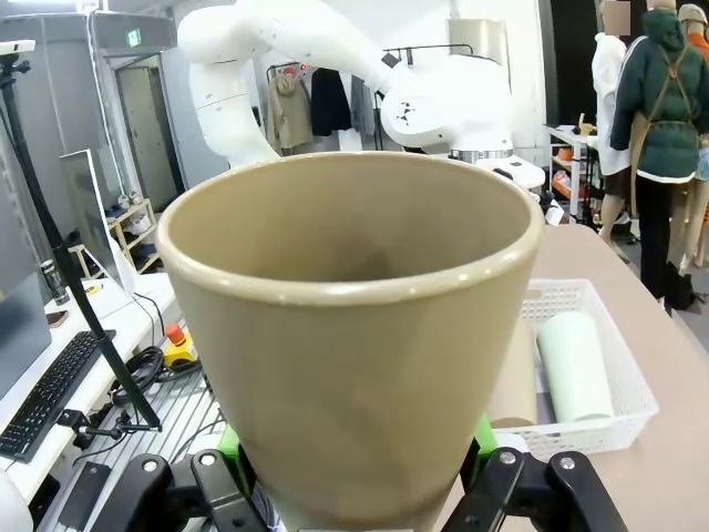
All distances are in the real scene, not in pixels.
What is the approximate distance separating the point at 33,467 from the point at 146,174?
166.57 inches

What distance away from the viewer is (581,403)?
0.375 m

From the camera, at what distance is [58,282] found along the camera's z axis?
3.456 ft

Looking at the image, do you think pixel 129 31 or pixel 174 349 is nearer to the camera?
pixel 174 349

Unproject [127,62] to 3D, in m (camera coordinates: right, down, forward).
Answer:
(-2.377, -2.261, 3.267)

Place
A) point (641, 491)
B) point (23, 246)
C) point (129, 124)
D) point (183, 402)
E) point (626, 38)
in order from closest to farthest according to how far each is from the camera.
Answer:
point (641, 491), point (183, 402), point (626, 38), point (23, 246), point (129, 124)

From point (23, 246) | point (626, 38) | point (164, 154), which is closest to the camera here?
point (626, 38)

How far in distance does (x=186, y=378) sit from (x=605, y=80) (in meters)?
2.079

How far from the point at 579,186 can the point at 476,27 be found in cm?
175.6

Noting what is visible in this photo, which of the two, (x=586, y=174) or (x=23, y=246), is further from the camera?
(x=586, y=174)

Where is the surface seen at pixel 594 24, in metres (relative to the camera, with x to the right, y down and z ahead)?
(2.178, -2.344, 2.691)

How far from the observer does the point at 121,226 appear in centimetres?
276.4

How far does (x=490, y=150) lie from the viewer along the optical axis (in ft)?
1.535

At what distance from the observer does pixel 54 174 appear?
2154mm

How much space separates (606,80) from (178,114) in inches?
136.64

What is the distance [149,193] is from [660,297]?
4.775 meters

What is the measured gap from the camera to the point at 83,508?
506 mm

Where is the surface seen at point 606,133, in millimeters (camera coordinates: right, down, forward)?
(1272, -748, 1681)

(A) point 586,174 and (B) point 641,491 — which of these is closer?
(B) point 641,491

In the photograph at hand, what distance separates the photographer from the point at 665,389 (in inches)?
16.57

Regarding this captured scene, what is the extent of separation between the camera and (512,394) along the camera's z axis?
0.397 metres

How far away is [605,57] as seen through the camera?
57.82 inches

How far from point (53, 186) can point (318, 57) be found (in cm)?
259.9
